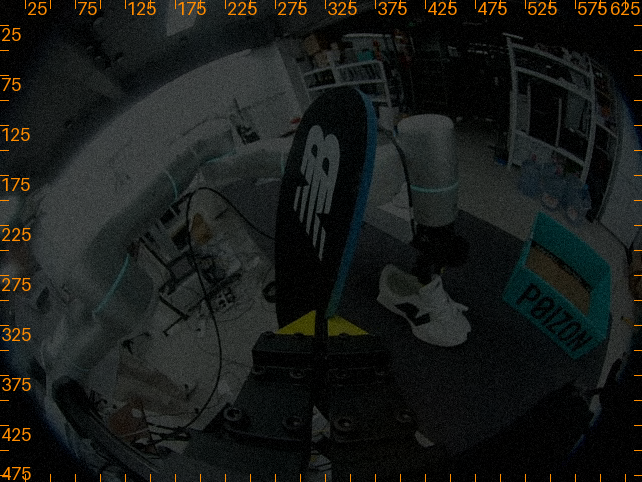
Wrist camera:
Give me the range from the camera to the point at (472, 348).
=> 1.3 feet
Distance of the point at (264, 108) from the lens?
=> 13.8 feet
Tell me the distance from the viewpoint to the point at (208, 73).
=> 9.6 feet
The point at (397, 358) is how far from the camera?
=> 1.5 feet
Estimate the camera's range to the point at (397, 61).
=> 7.6 feet
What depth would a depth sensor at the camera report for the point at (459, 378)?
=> 1.1 feet
